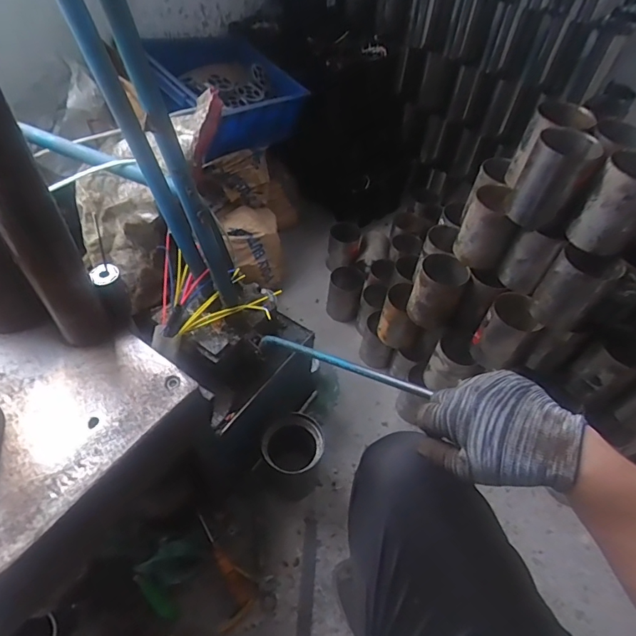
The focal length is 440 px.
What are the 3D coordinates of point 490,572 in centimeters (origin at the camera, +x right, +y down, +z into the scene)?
(19.2, 28.3, 49.1)

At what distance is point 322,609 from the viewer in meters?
0.811

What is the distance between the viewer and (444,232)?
0.907 meters

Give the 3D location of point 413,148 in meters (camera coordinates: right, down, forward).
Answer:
(0.320, -0.565, 1.477)

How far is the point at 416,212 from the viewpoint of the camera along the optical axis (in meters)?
1.387

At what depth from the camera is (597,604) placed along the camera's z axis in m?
0.830

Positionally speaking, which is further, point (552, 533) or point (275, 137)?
point (275, 137)

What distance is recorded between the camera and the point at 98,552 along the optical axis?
0.761 meters

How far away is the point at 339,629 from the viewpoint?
2.604 feet

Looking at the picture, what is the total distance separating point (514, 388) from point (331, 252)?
96.4 cm

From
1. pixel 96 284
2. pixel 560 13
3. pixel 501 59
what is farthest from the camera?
pixel 501 59

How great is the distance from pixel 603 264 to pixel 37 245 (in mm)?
787

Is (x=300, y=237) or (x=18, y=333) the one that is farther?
(x=300, y=237)

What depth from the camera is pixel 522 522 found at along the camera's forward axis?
3.037 ft

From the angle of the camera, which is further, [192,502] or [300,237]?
[300,237]

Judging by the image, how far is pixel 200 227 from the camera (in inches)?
23.83

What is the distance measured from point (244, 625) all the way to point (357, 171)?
47.96 inches

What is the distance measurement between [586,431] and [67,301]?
1.915ft

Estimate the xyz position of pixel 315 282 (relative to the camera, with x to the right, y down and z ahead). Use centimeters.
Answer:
(-0.7, -10.6, 132.7)

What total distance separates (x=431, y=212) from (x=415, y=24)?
0.541m

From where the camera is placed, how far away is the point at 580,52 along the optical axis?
3.769ft

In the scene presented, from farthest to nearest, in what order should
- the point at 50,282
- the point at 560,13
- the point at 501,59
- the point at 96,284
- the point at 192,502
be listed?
the point at 501,59 > the point at 560,13 > the point at 192,502 > the point at 96,284 > the point at 50,282

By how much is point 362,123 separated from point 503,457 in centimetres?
120.6
